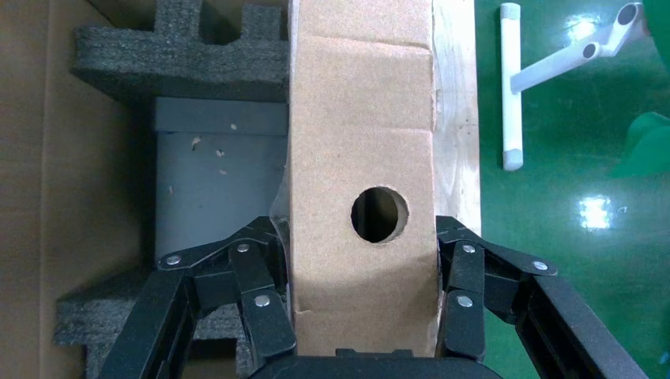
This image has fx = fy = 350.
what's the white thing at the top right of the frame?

looks like a chair or stool leg

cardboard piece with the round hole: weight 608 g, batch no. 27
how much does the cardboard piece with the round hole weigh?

608 g

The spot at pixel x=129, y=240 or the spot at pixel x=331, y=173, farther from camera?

the spot at pixel x=129, y=240

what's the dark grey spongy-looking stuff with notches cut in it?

foam packing inserts

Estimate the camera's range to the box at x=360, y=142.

~117 millimetres

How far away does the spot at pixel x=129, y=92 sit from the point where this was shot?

~375 millimetres

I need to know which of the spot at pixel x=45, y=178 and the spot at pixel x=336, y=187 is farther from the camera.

the spot at pixel x=45, y=178

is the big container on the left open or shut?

open

